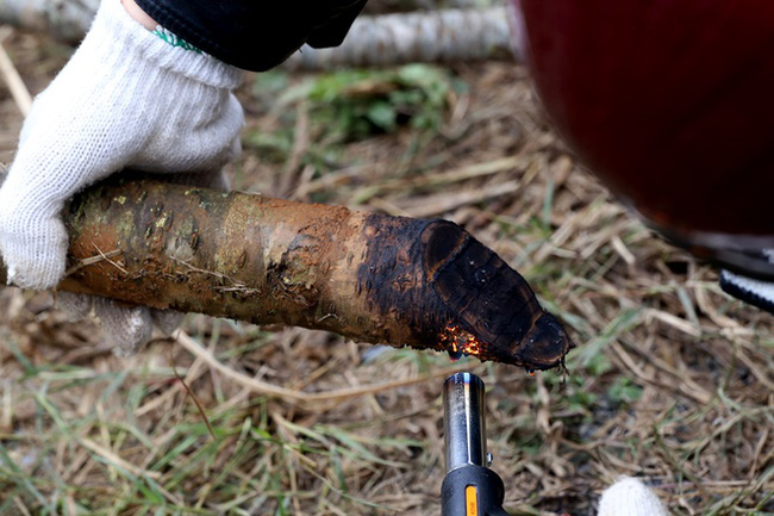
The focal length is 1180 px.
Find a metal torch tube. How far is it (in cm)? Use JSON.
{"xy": [464, 421], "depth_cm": 78.8}
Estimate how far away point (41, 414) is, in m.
1.04
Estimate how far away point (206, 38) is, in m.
0.78
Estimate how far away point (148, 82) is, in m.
0.80
